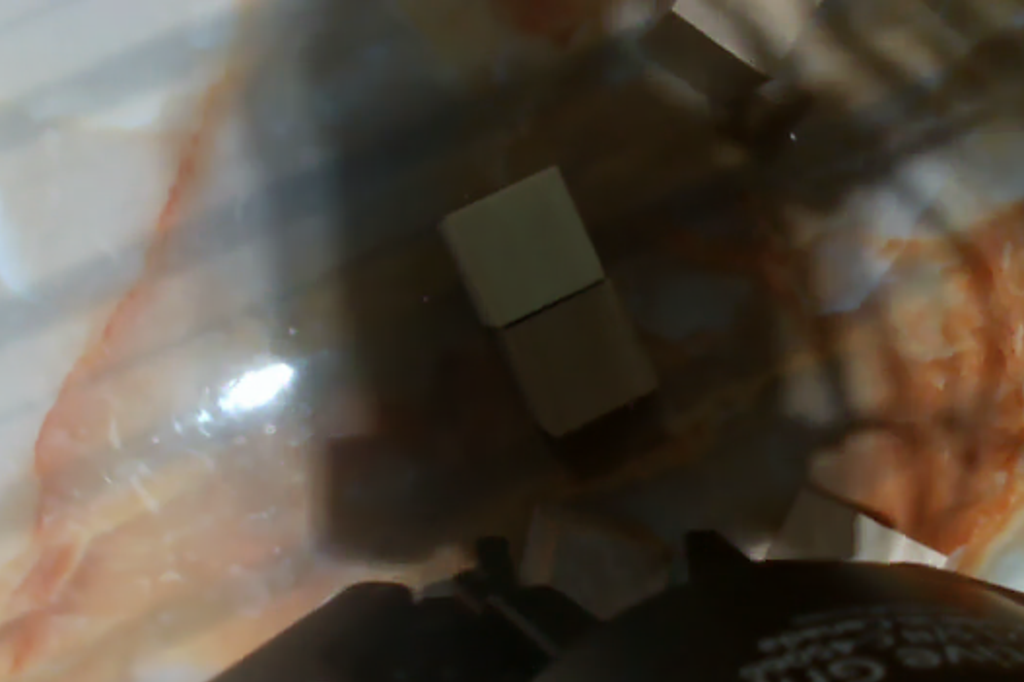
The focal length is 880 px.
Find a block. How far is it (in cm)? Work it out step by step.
Pixel: (519, 243)
Endpoints: (463, 276), (581, 221)
Span in the image = √((581 - 463)² + (276 - 221)²) = 130 px
Physical span ≈ 3.1 cm
Distance = focal length × physical span / span in the image = 880 × 3.1 / 130 = 21.0 cm
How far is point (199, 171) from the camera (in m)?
0.23
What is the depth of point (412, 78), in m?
0.23
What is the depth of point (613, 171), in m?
0.24
